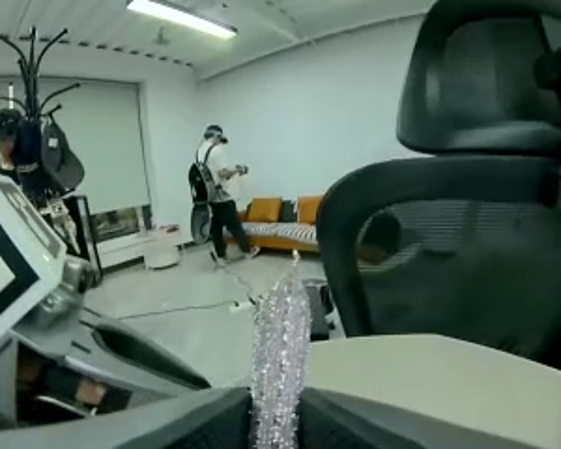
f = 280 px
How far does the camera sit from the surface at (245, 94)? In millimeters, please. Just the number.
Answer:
3888
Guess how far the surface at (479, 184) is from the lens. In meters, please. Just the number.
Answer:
0.220
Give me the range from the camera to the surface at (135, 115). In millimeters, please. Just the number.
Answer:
3599
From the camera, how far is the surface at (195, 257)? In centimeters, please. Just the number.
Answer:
363.0
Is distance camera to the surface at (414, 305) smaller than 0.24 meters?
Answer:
No.
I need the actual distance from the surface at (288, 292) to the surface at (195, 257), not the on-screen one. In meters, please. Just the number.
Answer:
3.722
